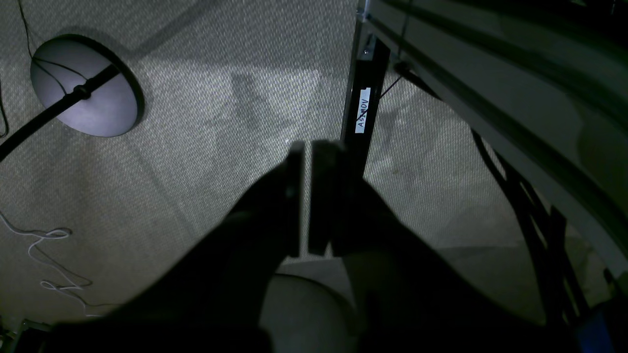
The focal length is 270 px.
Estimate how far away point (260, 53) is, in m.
0.503
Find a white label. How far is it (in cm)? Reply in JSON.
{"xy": [365, 93], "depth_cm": 52.9}
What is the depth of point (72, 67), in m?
0.504
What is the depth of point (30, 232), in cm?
77.5
